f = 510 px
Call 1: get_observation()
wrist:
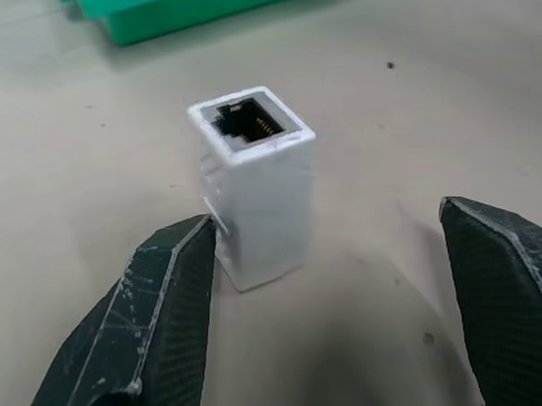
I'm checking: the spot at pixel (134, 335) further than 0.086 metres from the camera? Nope.
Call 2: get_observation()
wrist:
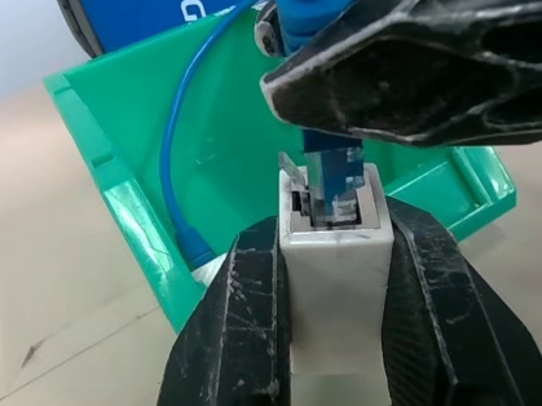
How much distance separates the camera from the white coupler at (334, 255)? 0.076 metres from the camera.
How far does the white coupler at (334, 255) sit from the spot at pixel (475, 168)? About 0.104 metres apart.
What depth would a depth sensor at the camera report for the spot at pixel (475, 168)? Roughly 0.162 metres.
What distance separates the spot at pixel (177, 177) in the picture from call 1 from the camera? Its depth is about 0.131 metres.
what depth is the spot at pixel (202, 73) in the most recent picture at Depth: 0.257 metres.
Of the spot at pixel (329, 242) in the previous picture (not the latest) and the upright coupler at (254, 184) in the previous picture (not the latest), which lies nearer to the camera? I'd say the upright coupler at (254, 184) in the previous picture (not the latest).
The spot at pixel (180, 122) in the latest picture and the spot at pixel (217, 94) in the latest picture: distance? Straight line: 0.024 metres.
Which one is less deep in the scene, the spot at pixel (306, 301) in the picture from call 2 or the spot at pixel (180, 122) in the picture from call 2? Looks like the spot at pixel (306, 301) in the picture from call 2.
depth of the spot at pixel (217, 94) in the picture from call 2 It's about 0.264 metres away.
